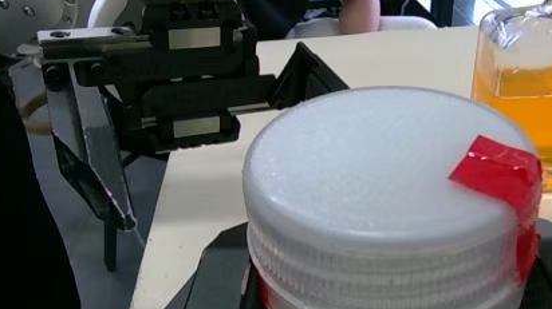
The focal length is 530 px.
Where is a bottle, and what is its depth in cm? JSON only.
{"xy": [385, 262], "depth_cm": 5.6}
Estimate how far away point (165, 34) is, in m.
0.171
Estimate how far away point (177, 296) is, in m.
0.069
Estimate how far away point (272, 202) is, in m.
0.062
